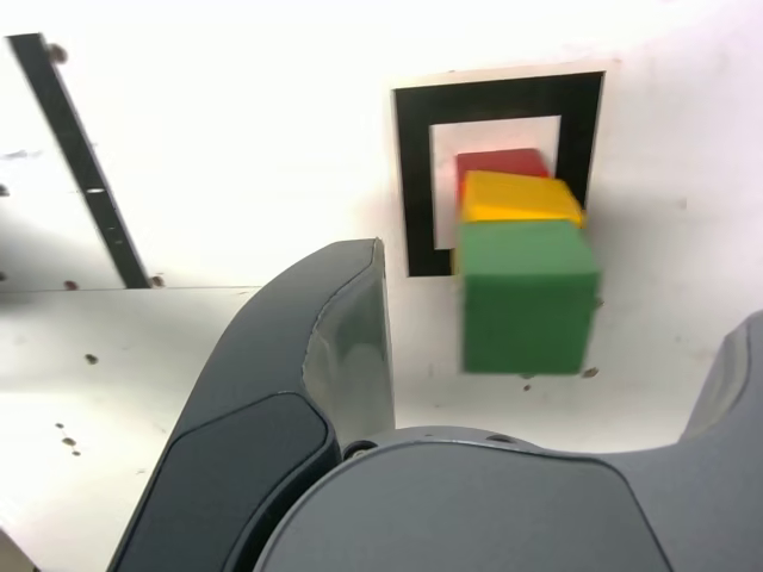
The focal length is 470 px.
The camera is 240 millimeters above the work surface.
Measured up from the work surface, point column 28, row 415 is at 0 millimeters.
